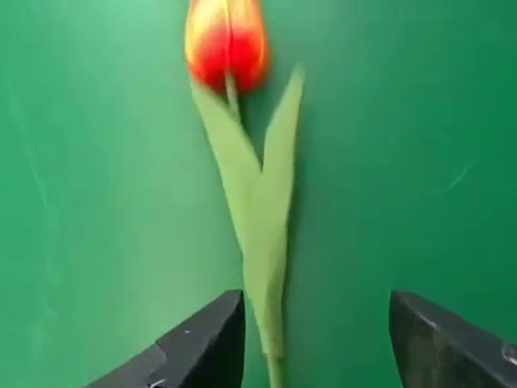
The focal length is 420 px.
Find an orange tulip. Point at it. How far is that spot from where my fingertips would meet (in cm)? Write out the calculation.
Where the fingertips would meet: at (317, 311), depth ≈ 11.0 cm
Orange tulip: at (227, 38), depth ≈ 15.7 cm
Ahead = object depth - fingertip depth = 15.7 - 11.0 = 4.7 cm
Right of the fingertips ≈ -3.0 cm
Down from the fingertips ≈ -9.4 cm
Straight-line distance = sqrt(ahead^2 + right^2 + down^2) = sqrt(4.7^2 + (-3.0)^2 + (-9.4)^2) = 10.9 cm
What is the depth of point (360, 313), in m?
0.15
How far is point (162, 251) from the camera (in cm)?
16.0
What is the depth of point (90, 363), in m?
0.15
